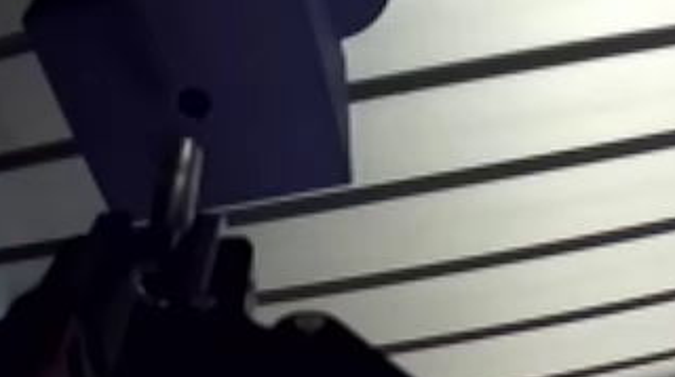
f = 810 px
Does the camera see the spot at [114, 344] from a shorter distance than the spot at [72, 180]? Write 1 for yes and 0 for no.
1

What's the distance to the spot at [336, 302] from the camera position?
approximately 37.2 cm

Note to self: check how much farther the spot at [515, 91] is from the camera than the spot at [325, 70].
approximately 8.8 cm

